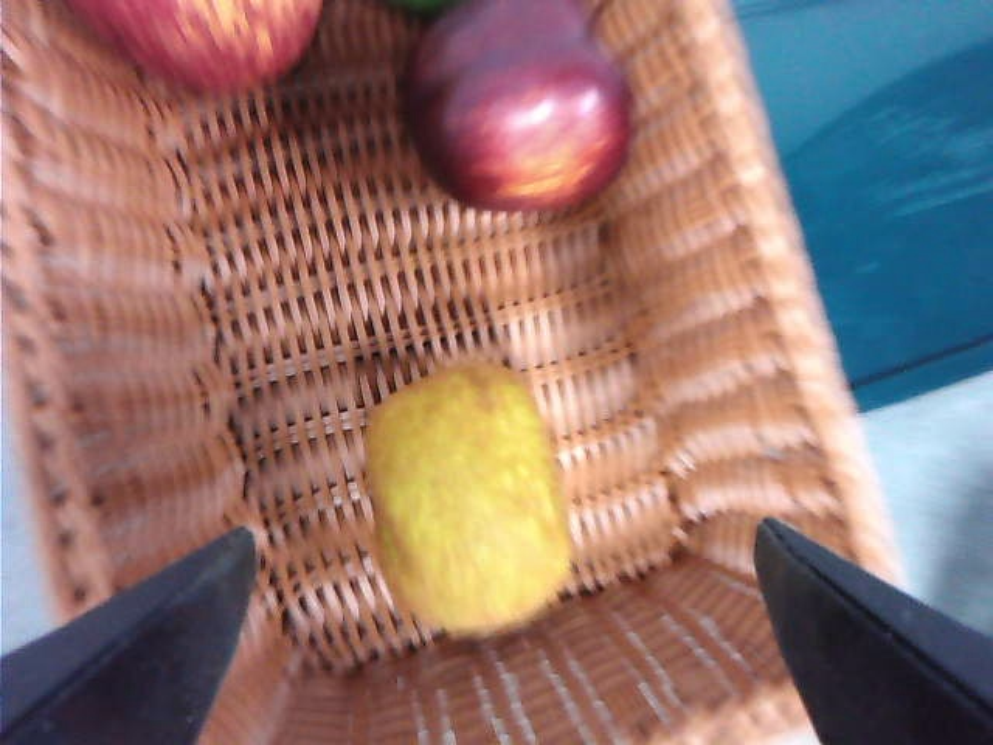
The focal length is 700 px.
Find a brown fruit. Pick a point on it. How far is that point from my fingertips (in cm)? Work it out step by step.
Where the fingertips would meet: at (513, 542), depth ≈ 12.3 cm
Brown fruit: at (463, 494), depth ≈ 17.3 cm
Ahead = object depth - fingertip depth = 17.3 - 12.3 = 5.0 cm
Right of the fingertips ≈ -1.2 cm
Down from the fingertips ≈ 0.0 cm
Straight-line distance = √(ahead² + right² + down²) = √(5.0² + (-1.2)² + 0.0²) = 5.1 cm
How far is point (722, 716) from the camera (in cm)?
17.1
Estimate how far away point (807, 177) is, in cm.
26.2
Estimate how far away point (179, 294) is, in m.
0.21
